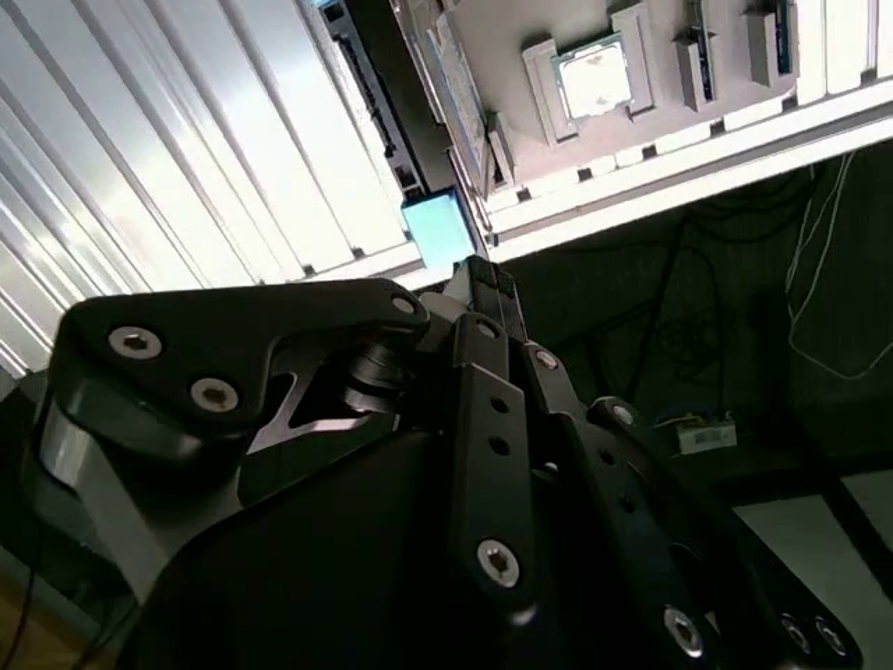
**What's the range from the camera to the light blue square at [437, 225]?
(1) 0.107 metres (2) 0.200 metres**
(2)

